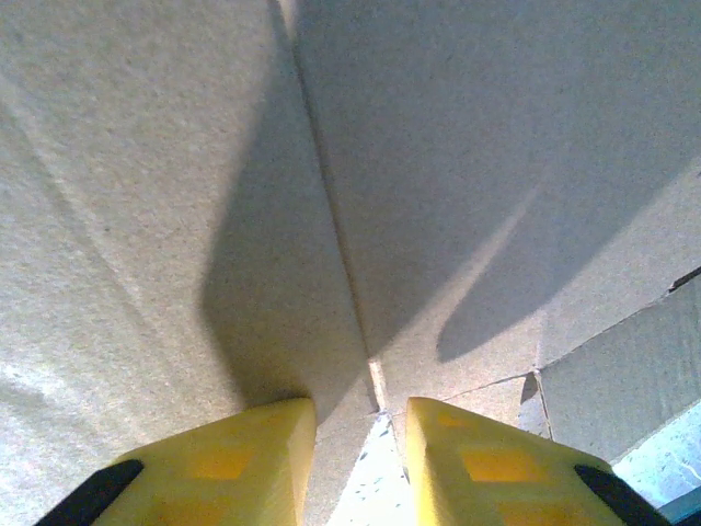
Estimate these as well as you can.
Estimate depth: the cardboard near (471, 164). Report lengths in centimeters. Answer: Around 7.6 centimetres.
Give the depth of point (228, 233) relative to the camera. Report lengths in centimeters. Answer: 6.6 centimetres.
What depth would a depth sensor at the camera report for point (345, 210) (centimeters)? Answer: Roughly 7.1 centimetres from the viewpoint.
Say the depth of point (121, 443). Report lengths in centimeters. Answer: Maybe 7.8 centimetres.
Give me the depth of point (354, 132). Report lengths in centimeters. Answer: Estimated at 6.5 centimetres.
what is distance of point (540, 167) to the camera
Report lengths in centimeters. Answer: It's about 8.3 centimetres away.
